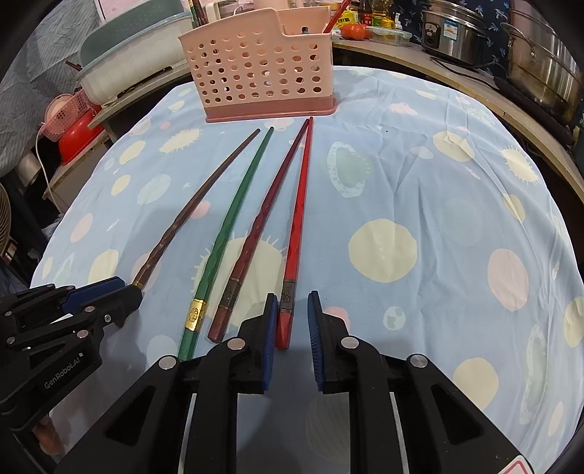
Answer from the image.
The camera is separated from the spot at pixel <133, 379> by 10.4 centimeters.
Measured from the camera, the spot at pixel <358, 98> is 25.9 centimeters away.
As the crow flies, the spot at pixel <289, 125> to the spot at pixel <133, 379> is 28.4 centimeters.
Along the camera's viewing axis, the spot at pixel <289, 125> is 23.6 centimeters out.
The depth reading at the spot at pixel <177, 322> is 12.6 centimeters.
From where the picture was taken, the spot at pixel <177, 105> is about 34.7 centimeters away.
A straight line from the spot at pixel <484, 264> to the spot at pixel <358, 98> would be 26.3 centimeters long.
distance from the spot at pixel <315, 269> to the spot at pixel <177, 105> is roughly 43.9 centimeters
